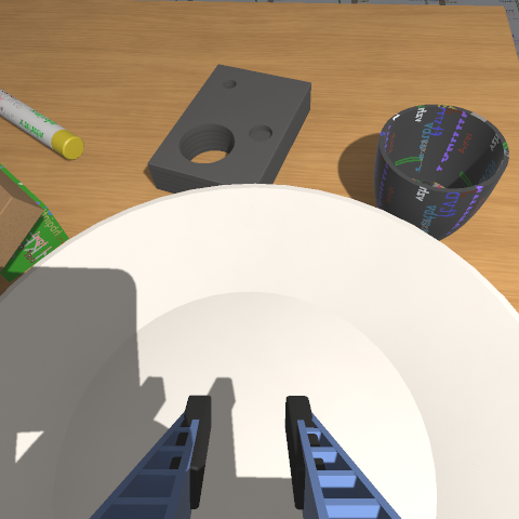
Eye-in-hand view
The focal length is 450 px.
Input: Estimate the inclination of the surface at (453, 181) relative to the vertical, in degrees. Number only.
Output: 15
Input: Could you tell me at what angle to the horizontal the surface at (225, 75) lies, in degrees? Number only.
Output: 1
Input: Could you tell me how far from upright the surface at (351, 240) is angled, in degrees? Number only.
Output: 56
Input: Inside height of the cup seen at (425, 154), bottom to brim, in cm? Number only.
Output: 5.0
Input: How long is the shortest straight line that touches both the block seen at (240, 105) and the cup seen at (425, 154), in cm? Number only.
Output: 6.3
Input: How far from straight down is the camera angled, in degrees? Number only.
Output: 33
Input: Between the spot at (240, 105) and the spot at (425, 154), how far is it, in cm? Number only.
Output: 12.6
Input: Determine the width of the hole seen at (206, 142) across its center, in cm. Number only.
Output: 3.6
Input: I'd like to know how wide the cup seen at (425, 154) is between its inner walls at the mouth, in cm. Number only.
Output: 5.9
